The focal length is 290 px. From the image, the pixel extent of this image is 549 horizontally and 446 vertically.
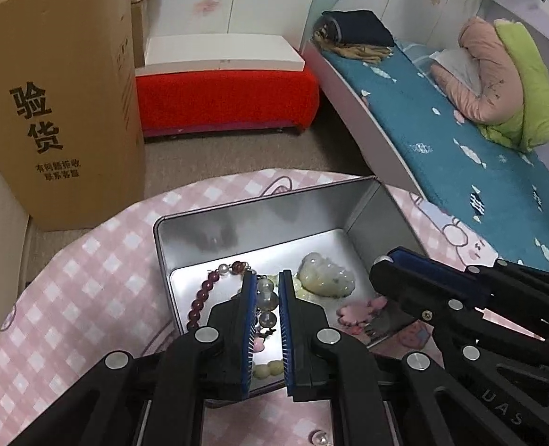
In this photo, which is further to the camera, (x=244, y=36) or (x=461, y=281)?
(x=244, y=36)

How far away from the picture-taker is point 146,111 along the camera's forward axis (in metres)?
1.004

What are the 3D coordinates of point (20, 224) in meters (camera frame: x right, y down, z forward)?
(-0.894, 0.022, 0.738)

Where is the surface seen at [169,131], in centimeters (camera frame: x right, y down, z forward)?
(-44.7, -38.5, 113.7)

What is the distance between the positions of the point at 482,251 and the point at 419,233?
92 millimetres

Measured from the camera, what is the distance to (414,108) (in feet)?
3.244

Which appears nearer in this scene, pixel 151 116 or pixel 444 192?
pixel 444 192

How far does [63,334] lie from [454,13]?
214.3cm

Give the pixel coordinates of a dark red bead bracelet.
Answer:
(203,298)

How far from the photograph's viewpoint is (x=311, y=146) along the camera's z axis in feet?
4.538

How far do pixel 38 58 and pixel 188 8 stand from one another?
853 millimetres

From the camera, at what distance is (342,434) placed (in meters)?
0.045

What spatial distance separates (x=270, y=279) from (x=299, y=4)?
1415 mm

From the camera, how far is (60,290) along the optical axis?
0.166 meters

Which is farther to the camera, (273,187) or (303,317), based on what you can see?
(273,187)

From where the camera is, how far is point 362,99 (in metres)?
0.968

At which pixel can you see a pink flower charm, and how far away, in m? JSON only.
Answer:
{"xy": [362, 309], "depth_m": 0.201}

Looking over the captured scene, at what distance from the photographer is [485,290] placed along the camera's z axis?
0.114 metres

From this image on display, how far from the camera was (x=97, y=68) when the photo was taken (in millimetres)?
492
